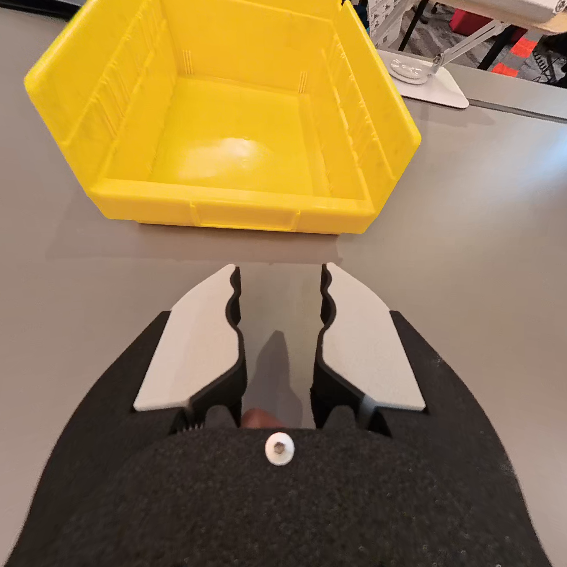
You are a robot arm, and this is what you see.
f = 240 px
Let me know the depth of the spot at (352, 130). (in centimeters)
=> 22.2 centimeters
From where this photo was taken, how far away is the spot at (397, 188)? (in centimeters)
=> 28.9 centimeters
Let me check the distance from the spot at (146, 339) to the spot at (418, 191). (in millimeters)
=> 327 millimeters
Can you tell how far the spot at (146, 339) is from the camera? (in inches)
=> 3.1 inches
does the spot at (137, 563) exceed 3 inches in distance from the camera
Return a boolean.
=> false
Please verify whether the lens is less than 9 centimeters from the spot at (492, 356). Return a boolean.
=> false
